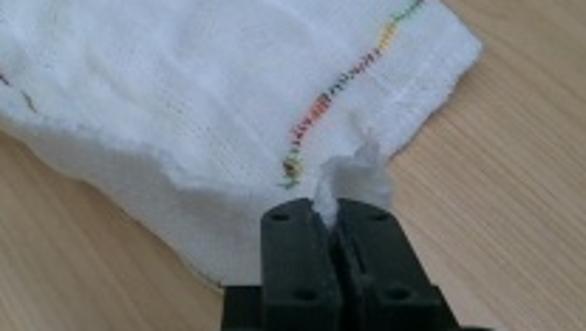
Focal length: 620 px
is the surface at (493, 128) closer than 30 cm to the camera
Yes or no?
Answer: Yes.
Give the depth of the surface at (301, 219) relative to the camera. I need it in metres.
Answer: 0.103 m.
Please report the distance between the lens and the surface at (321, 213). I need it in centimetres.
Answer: 11.9 cm.
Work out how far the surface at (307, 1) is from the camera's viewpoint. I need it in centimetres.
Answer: 21.2 cm.
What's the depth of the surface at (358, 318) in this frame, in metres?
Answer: 0.078 m.
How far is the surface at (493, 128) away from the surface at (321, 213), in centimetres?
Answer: 10.5 cm.
